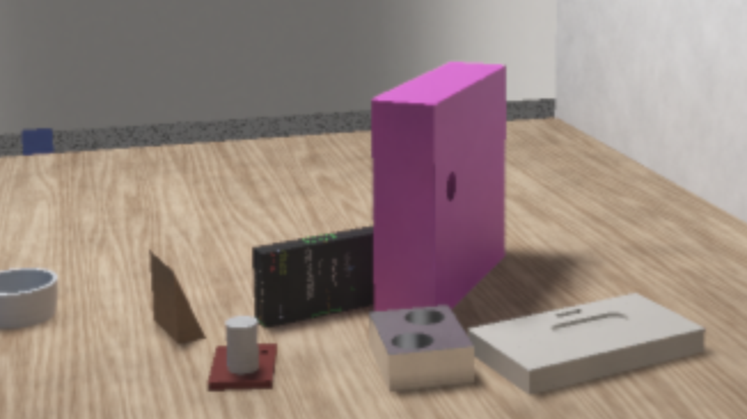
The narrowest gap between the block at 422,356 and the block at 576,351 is 1.0cm.
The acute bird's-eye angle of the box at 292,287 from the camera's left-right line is 28 degrees.
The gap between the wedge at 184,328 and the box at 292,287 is 5.3cm.
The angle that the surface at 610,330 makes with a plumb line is 85 degrees.
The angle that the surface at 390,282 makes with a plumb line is 0 degrees.
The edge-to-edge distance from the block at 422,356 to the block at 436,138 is 3.5cm.
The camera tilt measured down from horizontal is 17 degrees.
